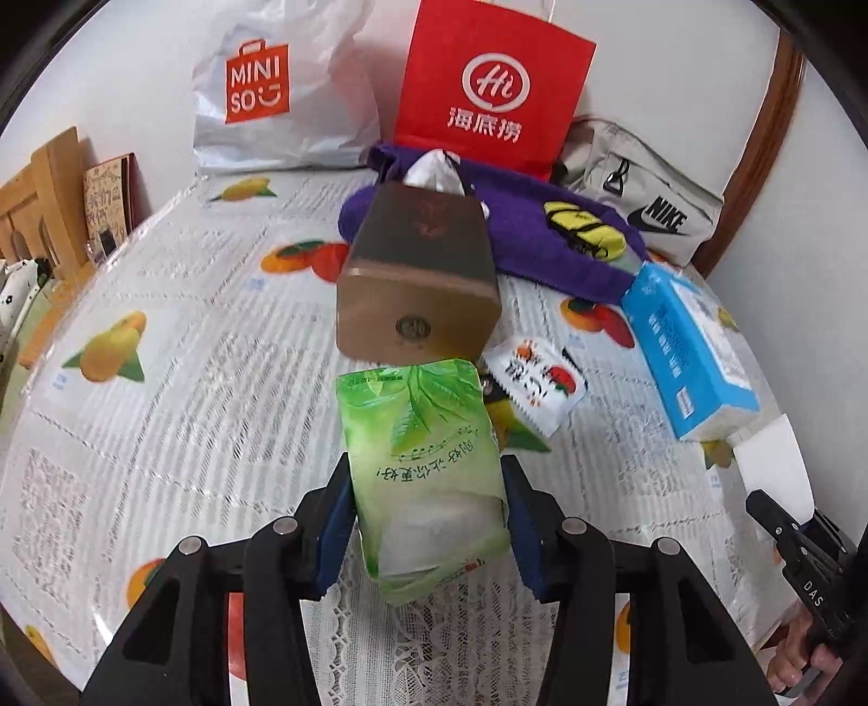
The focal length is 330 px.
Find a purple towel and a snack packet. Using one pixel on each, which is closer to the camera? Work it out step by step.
Purple towel: pixel (525, 249), depth ≈ 25.3 cm
Snack packet: pixel (420, 440), depth ≈ 10.8 cm
Depths: 10.8 < 25.3
Closer to the camera: snack packet
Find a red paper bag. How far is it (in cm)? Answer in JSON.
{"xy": [468, 108], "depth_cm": 32.2}
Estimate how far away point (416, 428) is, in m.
0.110
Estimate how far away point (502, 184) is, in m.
0.387
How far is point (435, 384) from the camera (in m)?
0.121
